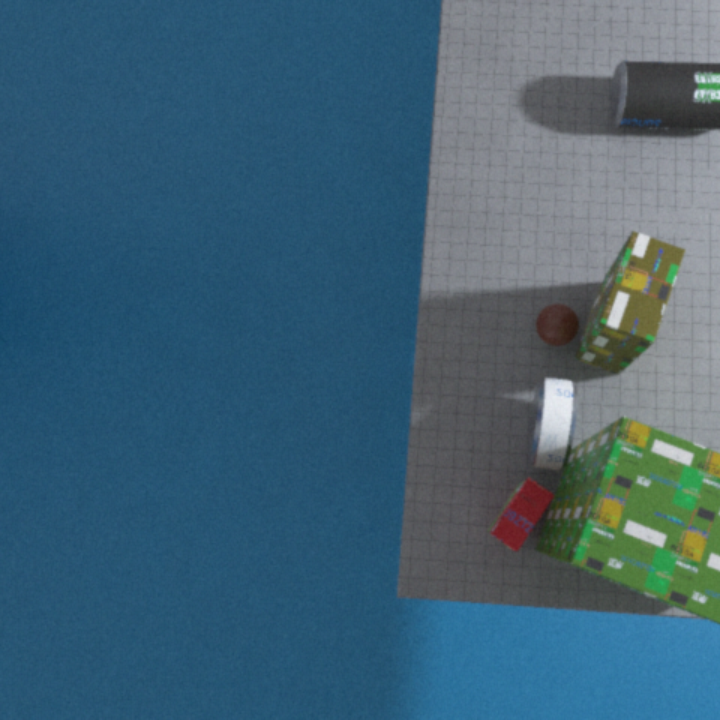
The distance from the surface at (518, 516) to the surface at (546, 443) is 8.2 cm.
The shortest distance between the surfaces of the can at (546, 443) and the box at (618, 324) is 3.3 cm.
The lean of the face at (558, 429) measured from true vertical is 76 deg.
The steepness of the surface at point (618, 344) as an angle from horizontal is 90 deg.
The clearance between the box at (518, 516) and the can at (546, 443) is 1.7 cm.
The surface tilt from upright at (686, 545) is 90 deg.
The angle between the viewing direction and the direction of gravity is 14 deg.
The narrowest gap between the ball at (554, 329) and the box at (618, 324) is 0.7 cm.
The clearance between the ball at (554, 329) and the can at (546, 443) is 4.1 cm.
